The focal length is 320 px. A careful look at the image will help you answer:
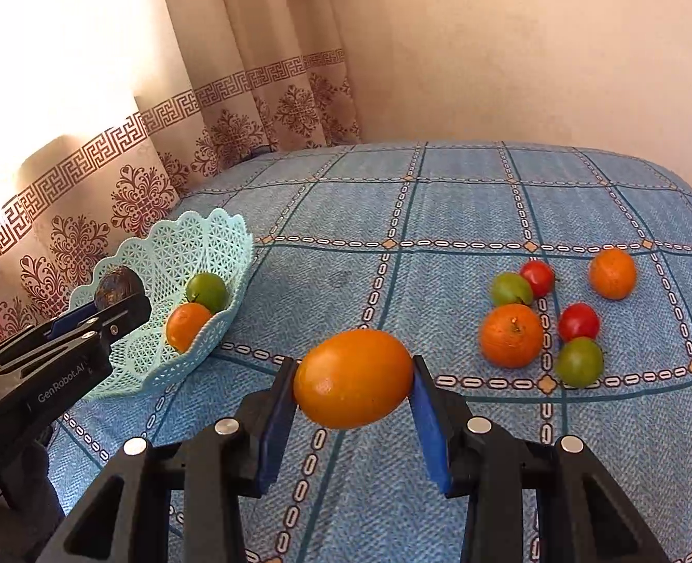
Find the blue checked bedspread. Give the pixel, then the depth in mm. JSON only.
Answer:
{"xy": [460, 201], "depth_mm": 306}

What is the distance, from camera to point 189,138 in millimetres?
490

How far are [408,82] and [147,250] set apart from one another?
0.97 metres

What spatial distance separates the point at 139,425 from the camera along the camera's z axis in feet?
0.60

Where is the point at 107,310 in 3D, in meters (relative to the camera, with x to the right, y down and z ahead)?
(-0.127, 0.015, 0.135)

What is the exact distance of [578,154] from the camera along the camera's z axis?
0.35m

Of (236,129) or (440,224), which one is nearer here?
(440,224)

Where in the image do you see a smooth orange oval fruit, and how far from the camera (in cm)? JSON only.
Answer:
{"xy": [354, 377], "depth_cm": 9.8}

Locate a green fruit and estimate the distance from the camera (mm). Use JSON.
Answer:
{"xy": [207, 292], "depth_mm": 238}

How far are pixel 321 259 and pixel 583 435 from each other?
0.24 m

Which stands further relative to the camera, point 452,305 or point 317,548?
point 452,305

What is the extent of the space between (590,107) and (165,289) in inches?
47.24

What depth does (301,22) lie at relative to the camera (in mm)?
775

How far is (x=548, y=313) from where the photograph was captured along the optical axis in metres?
0.19

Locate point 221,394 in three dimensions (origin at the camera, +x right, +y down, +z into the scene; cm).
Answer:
(-8.5, 7.6, 19.6)

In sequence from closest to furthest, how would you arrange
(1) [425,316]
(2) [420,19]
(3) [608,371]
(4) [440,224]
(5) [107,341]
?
(5) [107,341]
(3) [608,371]
(1) [425,316]
(4) [440,224]
(2) [420,19]

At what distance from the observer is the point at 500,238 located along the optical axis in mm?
253

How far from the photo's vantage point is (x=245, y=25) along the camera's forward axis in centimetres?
52.5

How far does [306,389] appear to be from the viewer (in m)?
0.10

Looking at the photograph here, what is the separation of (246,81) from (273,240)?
0.45 meters
